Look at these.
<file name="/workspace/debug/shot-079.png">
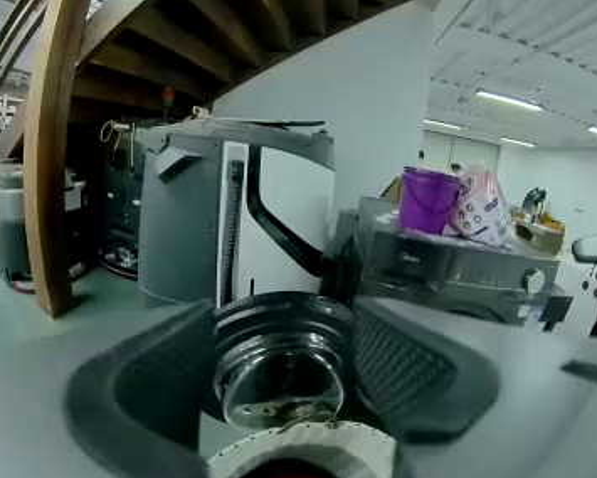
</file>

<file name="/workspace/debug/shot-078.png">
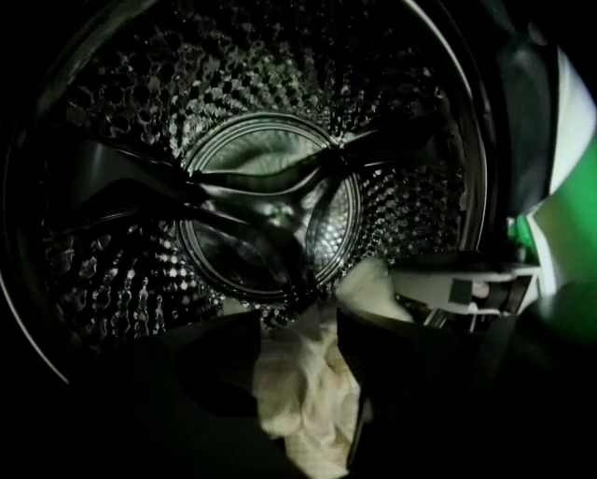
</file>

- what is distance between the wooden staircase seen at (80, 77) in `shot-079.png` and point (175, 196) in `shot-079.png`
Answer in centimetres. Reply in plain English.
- The distance is about 99.8 centimetres.
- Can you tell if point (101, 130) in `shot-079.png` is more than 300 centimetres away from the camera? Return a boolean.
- false
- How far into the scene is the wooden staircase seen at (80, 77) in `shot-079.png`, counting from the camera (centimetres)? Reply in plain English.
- Roughly 85.2 centimetres.
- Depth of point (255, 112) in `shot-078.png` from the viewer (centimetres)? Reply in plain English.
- It's about 26.0 centimetres away.
